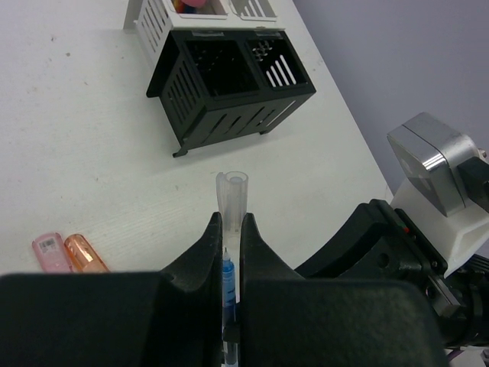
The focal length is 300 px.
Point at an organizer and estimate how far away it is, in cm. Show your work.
Location: (225, 84)
Edge pixels: (159, 97), (299, 60)
Size in pixels = √((299 − 159)² + (97 − 60)²) = 145 px
Physical size ≈ 21.3 cm
Distance = focal length × physical size ÷ size in pixels = 300 × 21.3 ÷ 145 = 44.1 cm
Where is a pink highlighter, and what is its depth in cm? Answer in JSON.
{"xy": [48, 246], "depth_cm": 30.8}
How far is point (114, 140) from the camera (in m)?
0.394
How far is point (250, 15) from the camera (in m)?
0.478
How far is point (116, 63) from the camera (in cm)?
43.3
